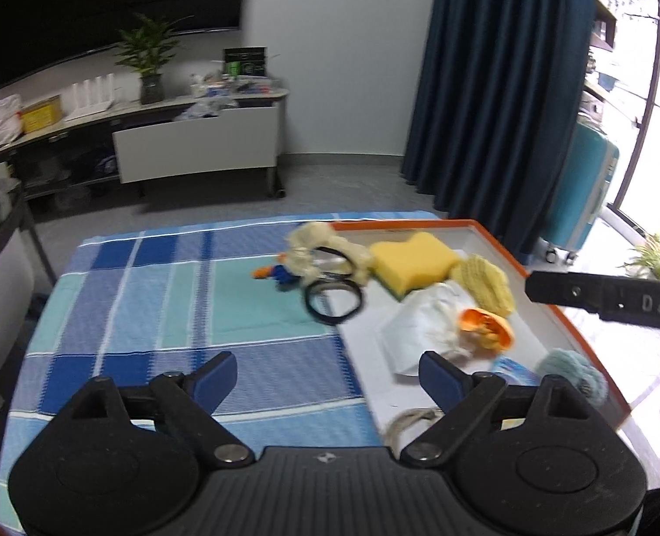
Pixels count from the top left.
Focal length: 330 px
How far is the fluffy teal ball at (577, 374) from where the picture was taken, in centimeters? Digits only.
21.5
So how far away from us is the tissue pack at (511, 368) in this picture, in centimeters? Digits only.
24.5
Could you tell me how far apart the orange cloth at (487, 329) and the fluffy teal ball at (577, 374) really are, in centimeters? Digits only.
10.0
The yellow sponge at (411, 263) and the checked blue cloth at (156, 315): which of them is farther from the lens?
yellow sponge
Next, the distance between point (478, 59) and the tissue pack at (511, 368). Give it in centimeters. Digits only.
124.5
